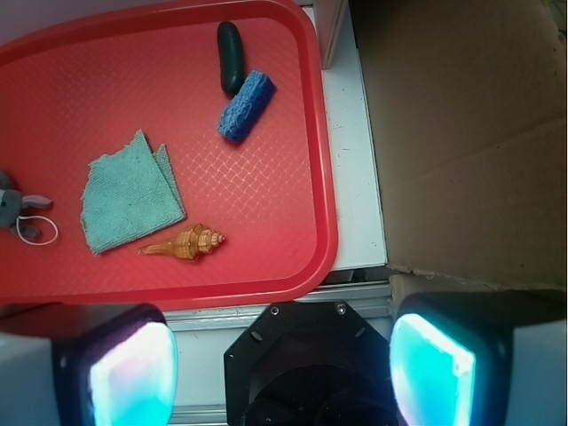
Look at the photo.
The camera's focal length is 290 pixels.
<question>In terms of distance from the camera, does the spot at <524, 193> exceed the spot at <239, 117>? Answer yes or no.</question>
<answer>No.</answer>
<question>If I drew a straight line from the spot at <206, 327> to the spot at <73, 169>, how long would it be? [centimeters] Leave out the unit.</question>
<answer>20.6</answer>
<question>How far would I have to move to get from the spot at <239, 117> to the spot at <267, 199> in a straight line? [centimeters] Leave out the unit.</question>
<answer>8.0</answer>
<question>Camera distance of the spot at <206, 327>? [centimeters] Leave out the unit.</question>
<answer>27.5</answer>
<question>i need the depth for the spot at <73, 169>
[centimeters] Leave out the unit.</question>
<answer>28.5</answer>
